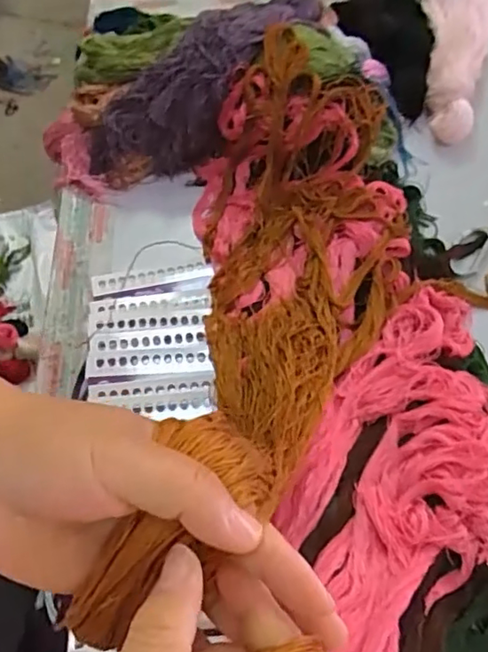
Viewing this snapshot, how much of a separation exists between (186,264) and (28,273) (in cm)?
80.5

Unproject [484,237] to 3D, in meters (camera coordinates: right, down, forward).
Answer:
(0.328, -0.122, 0.803)

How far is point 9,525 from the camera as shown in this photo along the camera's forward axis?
229 millimetres

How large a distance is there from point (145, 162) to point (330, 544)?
0.565 meters

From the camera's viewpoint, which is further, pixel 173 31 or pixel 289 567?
pixel 173 31

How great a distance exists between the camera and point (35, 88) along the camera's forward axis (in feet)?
5.509

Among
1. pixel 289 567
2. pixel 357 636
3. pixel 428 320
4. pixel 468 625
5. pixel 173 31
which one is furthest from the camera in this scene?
pixel 173 31

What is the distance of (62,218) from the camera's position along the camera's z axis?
0.844 m

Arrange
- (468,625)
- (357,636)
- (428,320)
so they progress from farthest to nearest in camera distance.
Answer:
(428,320) > (468,625) > (357,636)

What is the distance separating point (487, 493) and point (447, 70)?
0.642 metres

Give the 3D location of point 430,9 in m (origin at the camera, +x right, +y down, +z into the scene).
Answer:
(0.321, -0.543, 0.973)

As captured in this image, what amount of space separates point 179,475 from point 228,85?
2.273 ft

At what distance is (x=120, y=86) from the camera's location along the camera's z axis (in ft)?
2.675

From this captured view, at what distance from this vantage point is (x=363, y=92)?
75.0cm

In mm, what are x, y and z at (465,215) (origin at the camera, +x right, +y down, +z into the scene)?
(313, -157, 826)

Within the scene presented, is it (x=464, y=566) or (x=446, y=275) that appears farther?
(x=446, y=275)

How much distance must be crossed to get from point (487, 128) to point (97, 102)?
601mm

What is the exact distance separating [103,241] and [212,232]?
0.512 ft

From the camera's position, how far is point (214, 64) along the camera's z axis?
77.7 cm

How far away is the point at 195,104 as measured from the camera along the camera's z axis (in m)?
0.793

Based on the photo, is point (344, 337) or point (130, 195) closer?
point (344, 337)

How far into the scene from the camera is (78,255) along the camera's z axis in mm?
807

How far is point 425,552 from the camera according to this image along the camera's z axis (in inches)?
22.84
